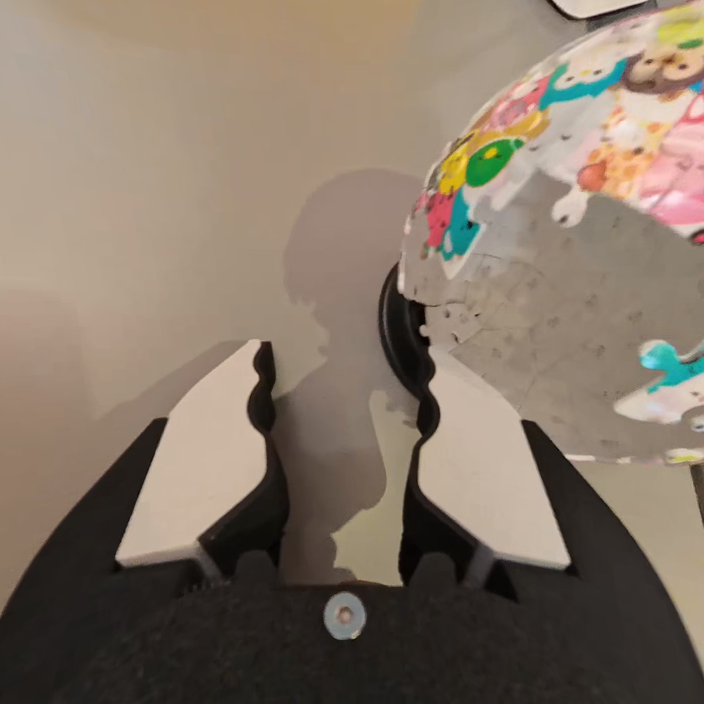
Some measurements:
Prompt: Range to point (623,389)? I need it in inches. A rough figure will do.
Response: Roughly 3 in.

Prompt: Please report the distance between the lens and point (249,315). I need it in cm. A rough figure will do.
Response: Around 15 cm.

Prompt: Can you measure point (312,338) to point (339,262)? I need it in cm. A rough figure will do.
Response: 4 cm

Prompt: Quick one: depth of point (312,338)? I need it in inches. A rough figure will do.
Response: 6 in or so.

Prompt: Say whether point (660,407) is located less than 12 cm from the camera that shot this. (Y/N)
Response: Y

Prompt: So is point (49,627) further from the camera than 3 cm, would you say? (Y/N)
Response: Y

